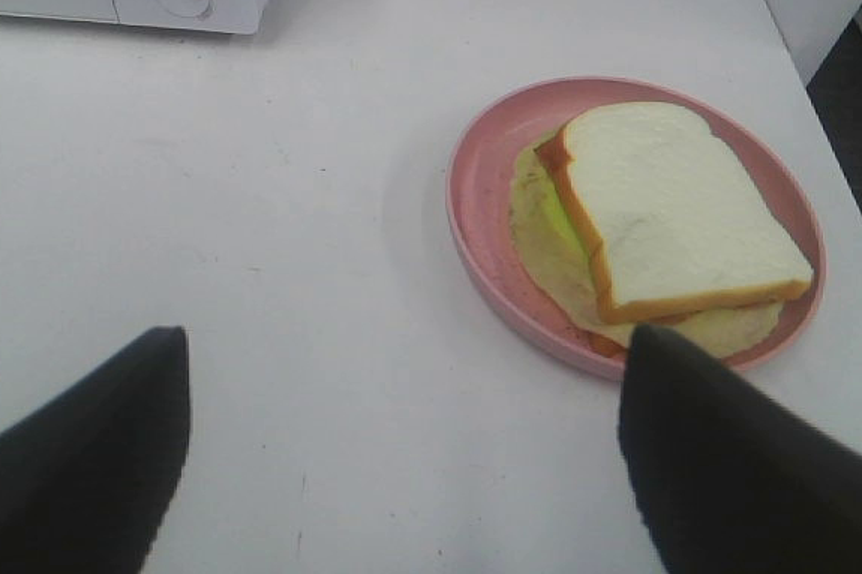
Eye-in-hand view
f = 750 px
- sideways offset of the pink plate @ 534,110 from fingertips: 8.8 cm to the right
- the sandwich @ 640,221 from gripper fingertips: 29.2 cm
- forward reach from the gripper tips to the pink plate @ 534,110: 36.2 cm
